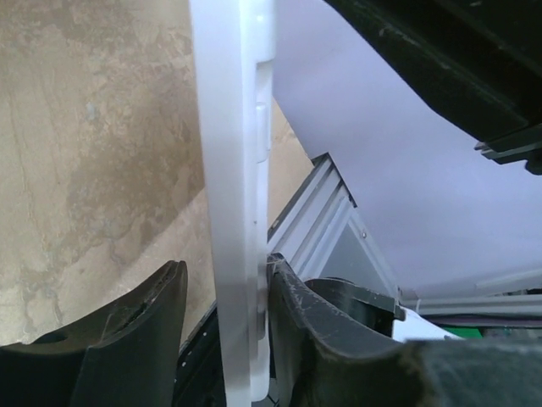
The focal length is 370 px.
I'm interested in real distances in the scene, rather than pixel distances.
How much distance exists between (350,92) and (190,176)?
0.248 metres

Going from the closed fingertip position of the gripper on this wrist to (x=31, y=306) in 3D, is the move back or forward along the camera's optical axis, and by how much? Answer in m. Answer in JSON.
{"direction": "forward", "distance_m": 0.088}

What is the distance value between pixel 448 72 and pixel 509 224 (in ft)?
1.619

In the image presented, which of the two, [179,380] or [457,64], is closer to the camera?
[457,64]

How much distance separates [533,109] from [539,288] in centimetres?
57.2

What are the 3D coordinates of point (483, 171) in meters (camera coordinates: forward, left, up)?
(0.466, -0.261, 0.039)

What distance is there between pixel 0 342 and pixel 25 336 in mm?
14

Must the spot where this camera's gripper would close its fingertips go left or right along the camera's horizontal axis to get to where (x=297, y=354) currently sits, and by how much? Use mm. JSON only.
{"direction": "right", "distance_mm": 23}

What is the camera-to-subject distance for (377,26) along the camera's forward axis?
83 millimetres

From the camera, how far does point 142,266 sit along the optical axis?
302 mm

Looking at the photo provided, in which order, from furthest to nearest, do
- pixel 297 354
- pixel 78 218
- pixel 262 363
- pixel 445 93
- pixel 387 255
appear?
1. pixel 387 255
2. pixel 78 218
3. pixel 262 363
4. pixel 445 93
5. pixel 297 354

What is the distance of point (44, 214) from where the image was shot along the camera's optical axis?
253 mm

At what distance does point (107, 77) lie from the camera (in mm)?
316

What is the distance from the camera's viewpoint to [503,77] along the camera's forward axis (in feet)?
0.259

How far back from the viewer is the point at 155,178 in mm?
331

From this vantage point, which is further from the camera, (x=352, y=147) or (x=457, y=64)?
(x=352, y=147)

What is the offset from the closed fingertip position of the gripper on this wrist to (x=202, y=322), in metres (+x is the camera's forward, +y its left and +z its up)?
(0.186, 0.046, -0.084)

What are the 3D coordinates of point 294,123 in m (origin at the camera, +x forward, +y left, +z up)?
(0.537, -0.033, 0.117)

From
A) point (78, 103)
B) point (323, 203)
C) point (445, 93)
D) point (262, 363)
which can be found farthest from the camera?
point (323, 203)

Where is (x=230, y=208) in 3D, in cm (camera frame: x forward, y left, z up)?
(9.8, 1.1, -0.1)

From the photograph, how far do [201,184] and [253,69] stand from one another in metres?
0.298

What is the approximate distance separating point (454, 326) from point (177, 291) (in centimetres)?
59.0

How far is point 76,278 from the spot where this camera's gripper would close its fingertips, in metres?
0.173

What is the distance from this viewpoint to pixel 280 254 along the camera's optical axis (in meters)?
0.424

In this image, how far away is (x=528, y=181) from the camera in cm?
45.1

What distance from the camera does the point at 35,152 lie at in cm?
25.8

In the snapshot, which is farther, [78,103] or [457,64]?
[78,103]
